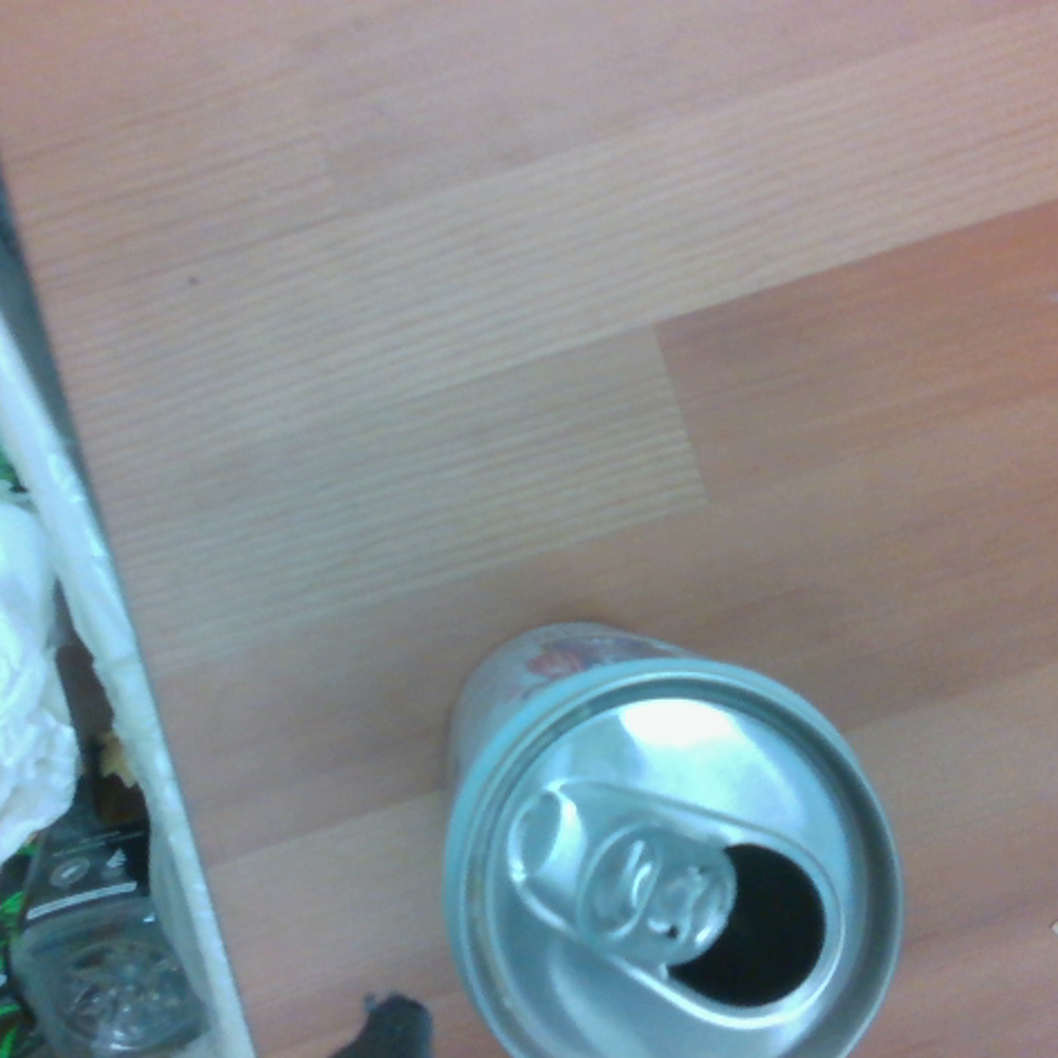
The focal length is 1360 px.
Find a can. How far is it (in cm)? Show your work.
Location: (678, 895)
Edge pixels: (447, 849), (895, 849)
Size in pixels = 895 − 447 = 448 px
Real size ≈ 5.6 cm
Distance from the camera = focal length × real size / size in pixels = 1360 × 5.6 / 448 = 17.0 cm
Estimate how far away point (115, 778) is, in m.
0.489
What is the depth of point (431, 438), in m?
0.312
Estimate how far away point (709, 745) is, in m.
0.172
